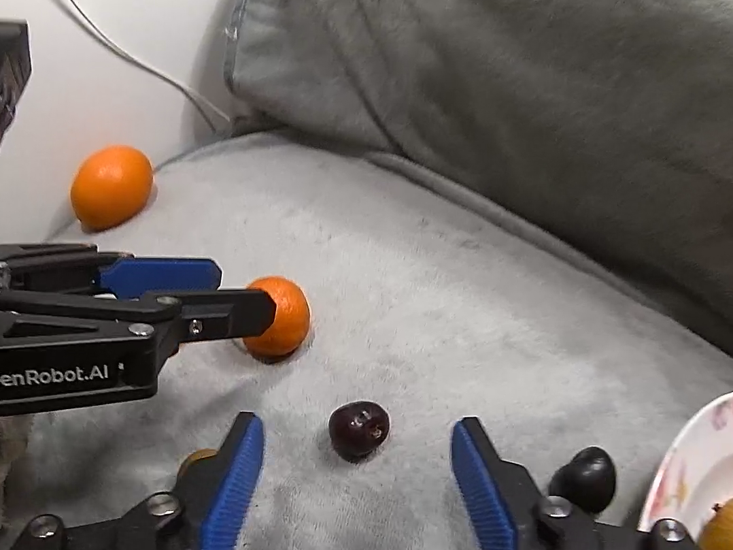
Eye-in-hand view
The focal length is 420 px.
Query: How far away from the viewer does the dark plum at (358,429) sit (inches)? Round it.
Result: 6 inches, roughly.
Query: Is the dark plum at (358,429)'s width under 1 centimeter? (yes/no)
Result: No
